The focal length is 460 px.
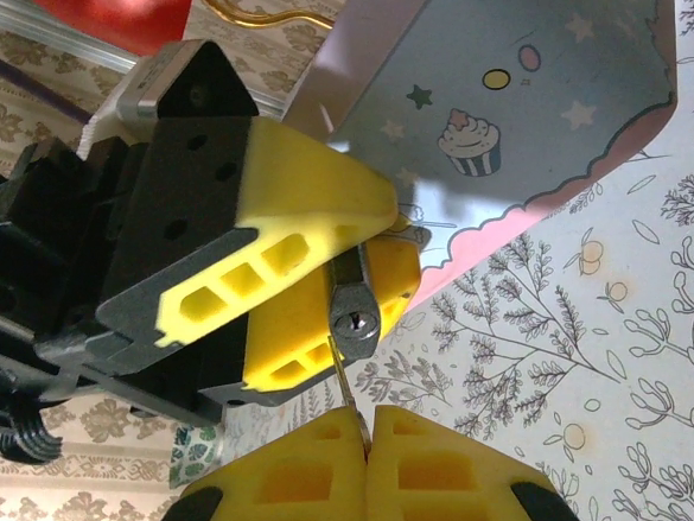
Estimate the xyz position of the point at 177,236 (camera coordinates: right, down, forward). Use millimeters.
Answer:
(-37, -5, 103)

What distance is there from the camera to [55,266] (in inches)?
4.61

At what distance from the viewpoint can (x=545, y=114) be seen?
0.10m

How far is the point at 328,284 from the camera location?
0.404 ft

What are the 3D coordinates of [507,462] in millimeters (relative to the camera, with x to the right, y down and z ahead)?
(24, 30, 67)

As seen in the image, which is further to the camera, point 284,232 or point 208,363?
point 208,363

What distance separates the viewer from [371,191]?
4.52 inches

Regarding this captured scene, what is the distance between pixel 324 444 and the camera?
2.96 inches

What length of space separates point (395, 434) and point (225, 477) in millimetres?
28

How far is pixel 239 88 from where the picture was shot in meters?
0.19

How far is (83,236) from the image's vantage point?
0.12 m

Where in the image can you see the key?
(347,391)

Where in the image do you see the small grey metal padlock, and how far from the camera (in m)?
(356, 321), 0.118 m

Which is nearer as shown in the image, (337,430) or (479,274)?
(337,430)

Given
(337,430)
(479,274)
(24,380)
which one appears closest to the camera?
(337,430)

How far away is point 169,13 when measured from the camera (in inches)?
9.28

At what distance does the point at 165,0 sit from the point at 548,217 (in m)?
0.21

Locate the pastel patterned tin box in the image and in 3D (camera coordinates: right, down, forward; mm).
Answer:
(510, 103), at (36, -34, 100)

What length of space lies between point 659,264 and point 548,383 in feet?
0.20

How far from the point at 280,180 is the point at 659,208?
13.5 centimetres
